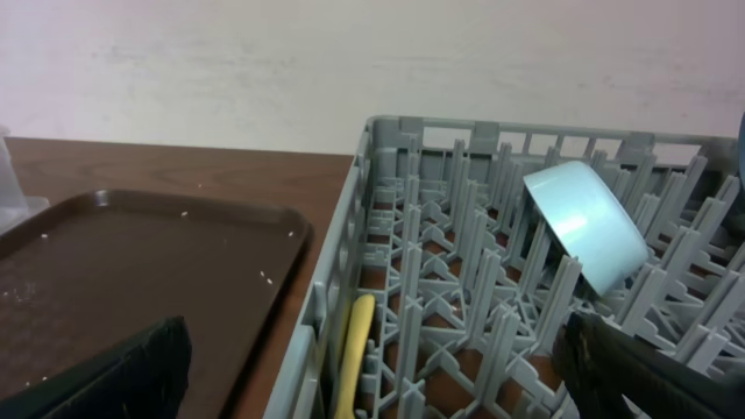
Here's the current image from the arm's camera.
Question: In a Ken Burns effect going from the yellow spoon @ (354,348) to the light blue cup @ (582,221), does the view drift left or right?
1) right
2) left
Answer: 1)

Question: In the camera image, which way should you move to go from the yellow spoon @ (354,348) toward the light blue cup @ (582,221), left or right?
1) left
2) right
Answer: 2)

